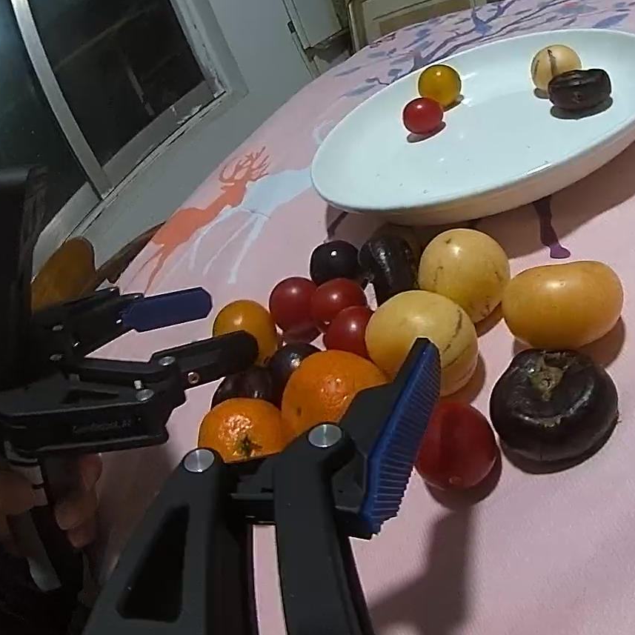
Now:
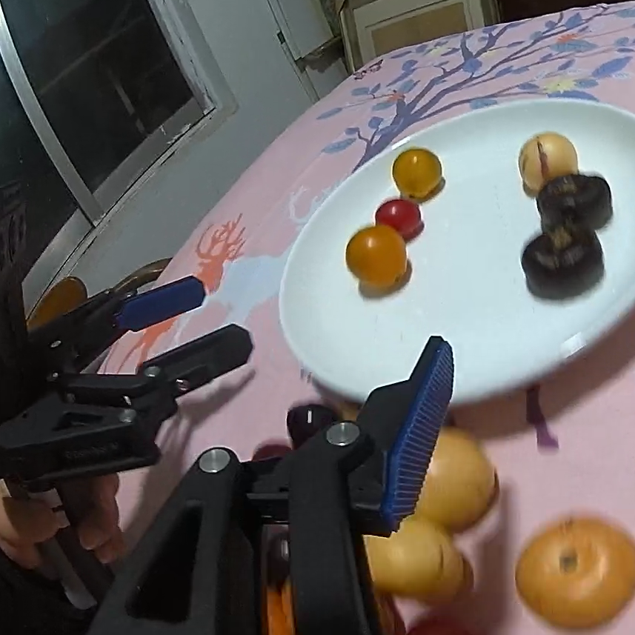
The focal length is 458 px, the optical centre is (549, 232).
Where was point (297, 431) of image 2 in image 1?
[321, 265]
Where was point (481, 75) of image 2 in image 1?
[492, 34]
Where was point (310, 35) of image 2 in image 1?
[319, 25]
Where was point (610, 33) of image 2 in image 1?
[609, 0]
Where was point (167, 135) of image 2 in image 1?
[177, 115]
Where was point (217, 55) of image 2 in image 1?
[229, 40]
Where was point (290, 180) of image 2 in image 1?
[313, 118]
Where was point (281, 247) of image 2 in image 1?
[306, 162]
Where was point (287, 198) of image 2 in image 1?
[311, 129]
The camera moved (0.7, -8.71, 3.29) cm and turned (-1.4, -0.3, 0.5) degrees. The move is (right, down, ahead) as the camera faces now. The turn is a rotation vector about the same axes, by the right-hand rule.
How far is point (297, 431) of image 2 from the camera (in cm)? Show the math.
Match in image 1: (321, 265)
Lens distortion: too large to triangulate
Depth ≈ 18.8 cm
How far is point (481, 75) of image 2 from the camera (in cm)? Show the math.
Match in image 1: (492, 34)
Lens distortion: too large to triangulate
Depth ≈ 52.3 cm
